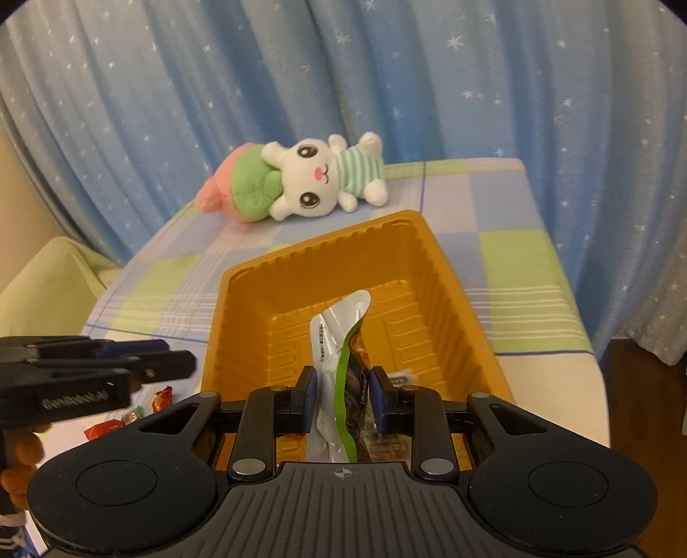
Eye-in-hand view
Depth reading at the spot at (594, 394)?
Answer:
19.0 centimetres
How far do you reckon the spot at (594, 394) is from the spot at (255, 122)?
Answer:
79.9 centimetres
For my depth test, please say which of the spot at (156, 152) and the spot at (446, 232) is the farther object.
Answer:
the spot at (156, 152)
